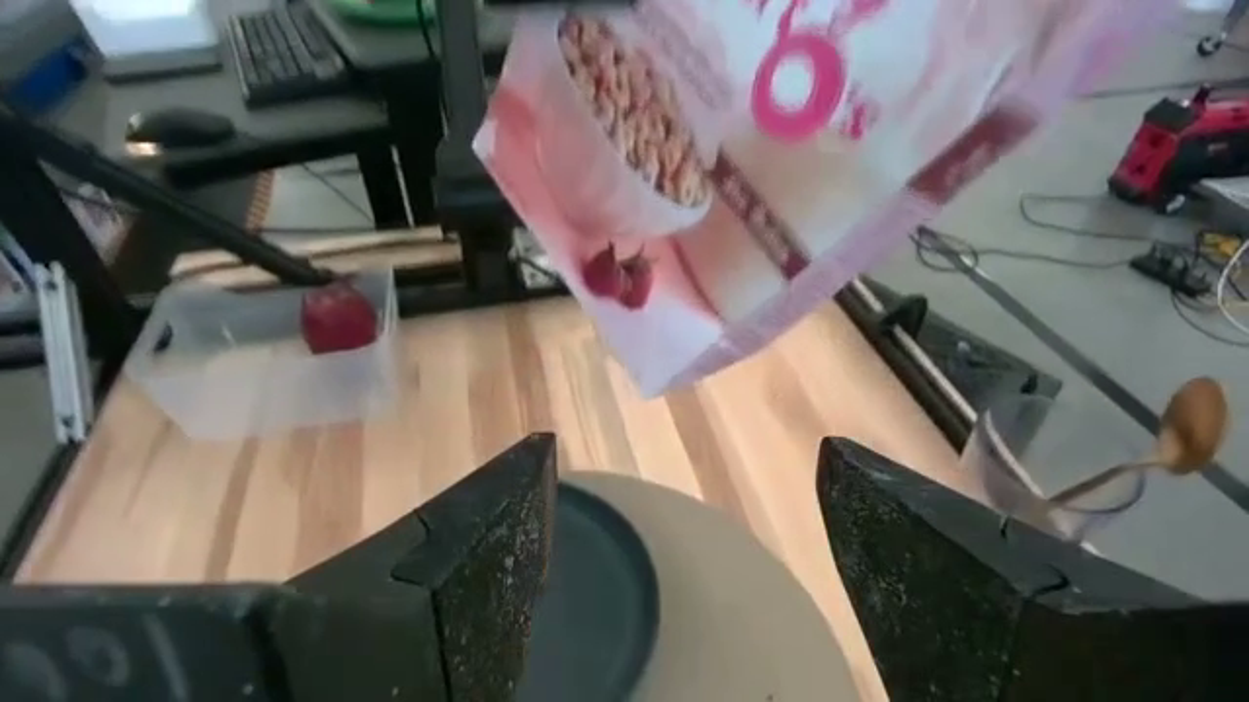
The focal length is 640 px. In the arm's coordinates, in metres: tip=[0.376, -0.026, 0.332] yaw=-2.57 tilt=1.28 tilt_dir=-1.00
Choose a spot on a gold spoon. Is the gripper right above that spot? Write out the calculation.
Gold spoon: at (1185, 445)
Going straight down, the gripper lands: below the image
Error right in the image ≈ 0.270 m
Error up in the image ≈ 0.151 m
Image right, in the arm's axes = (cos(yaw), sin(yaw)) = (cos(-2.57), sin(-2.57)) = (-0.841, -0.541)
Image up, in the arm's axes = (-sin(yaw), cos(yaw)) = (0.541, -0.841)
Move = error right × image right + error up × image up = 0.270 × (-0.841, -0.541) + 0.151 × (0.541, -0.841) = (-0.145, -0.273) m
New position = tip + move = (0.376, -0.026) + (-0.145, -0.273) = (0.231, -0.299) m
Length of the move = √((-0.145)² + (-0.273)²) = 0.309 m
Lined up (within 0.02 m)? 0.309 ≥ 0.02, so no
